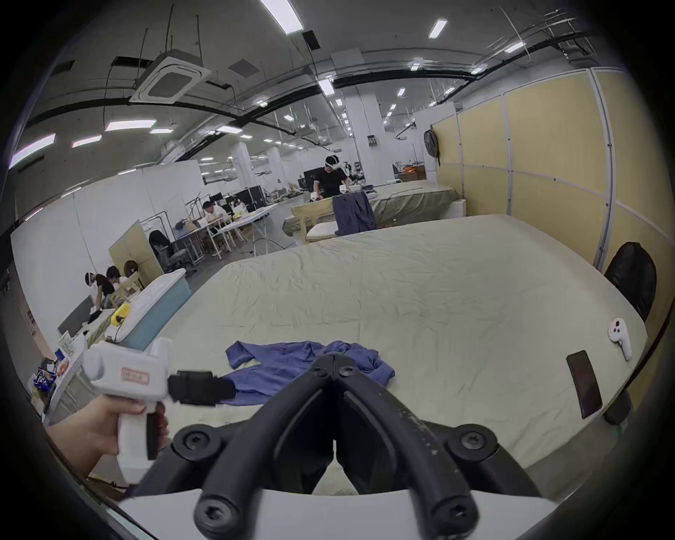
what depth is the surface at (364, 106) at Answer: 196.0in
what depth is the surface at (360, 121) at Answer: 206.5in
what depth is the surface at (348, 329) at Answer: 20.6in
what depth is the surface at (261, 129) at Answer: 258.9in
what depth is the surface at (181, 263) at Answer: 137.0in
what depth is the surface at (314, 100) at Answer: 234.5in
